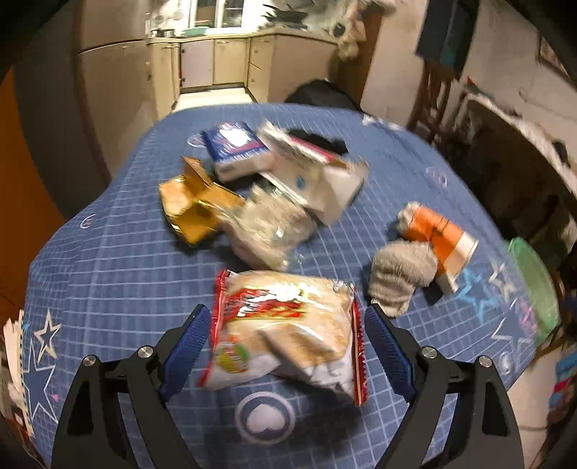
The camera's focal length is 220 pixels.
1. Locate a blue box with one point. Not visible? Then just say 'N/A'.
(234,152)
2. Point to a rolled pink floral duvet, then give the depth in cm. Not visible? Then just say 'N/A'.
N/A
3. In this photo, does the gold wrapper @ (195,206) lie less than 30 cm from the point the shot was taken from? Not visible? Then just say 'N/A'.
yes
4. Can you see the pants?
no
5. Locate the white carton and estimate the distance from the camera (cm). Not visible? Then just say 'N/A'.
(325,180), 17.4 cm
6. Can the camera see the grey crumpled cloth right now?
yes
